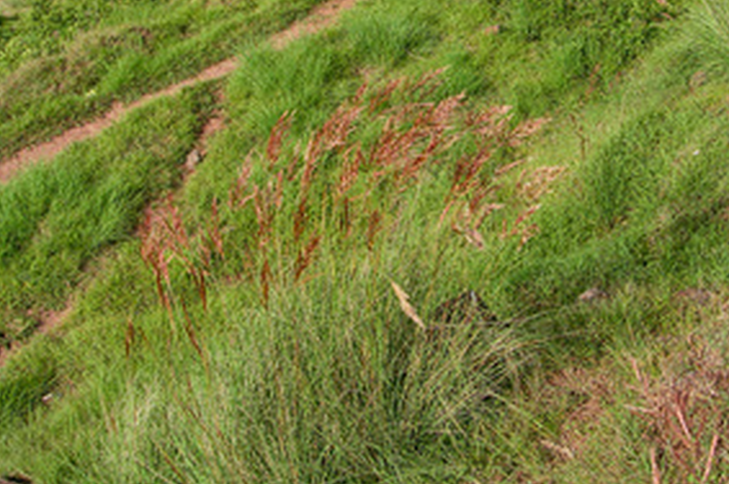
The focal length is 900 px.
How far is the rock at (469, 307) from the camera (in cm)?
335.4
